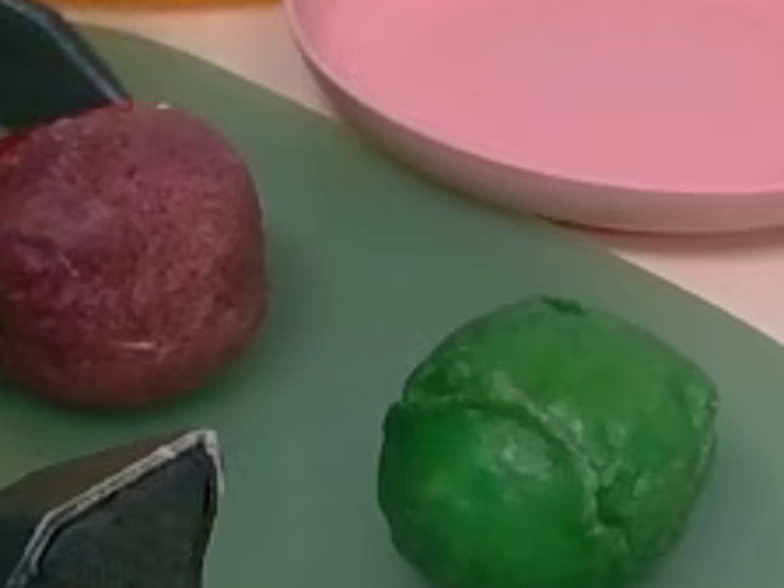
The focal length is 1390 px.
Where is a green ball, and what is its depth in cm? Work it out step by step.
Position in the image: (547, 456)
Endpoints: (402, 393), (681, 533)
Size in pixels = sqrt((681 - 402)**2 + (533 - 393)**2) = 312 px
Physical size ~ 5.0 cm
Depth = focal length * physical size / size in pixels = 1390 * 5.0 / 312 = 22.3 cm
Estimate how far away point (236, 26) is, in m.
0.403
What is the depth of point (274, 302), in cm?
30.1
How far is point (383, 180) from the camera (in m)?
0.344
